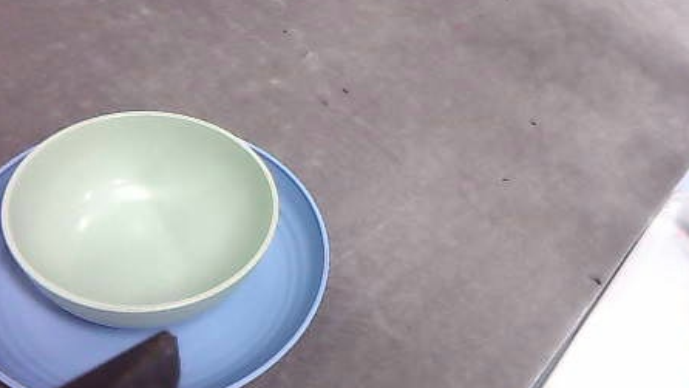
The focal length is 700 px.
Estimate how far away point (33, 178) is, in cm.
39.2
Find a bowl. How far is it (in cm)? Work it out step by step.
Pixel: (139, 212)
Endpoints: (53, 298), (221, 129)
Size in the image = √((221 - 53)² + (298 - 129)²) = 238 px
Real size ≈ 13.7 cm
Distance from the camera = focal length × real size / size in the image = 700 × 13.7 / 238 = 40.3 cm
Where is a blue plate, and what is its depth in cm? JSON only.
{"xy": [22, 339], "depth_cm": 37.0}
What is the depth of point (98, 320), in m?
0.373
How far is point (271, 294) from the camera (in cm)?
42.3
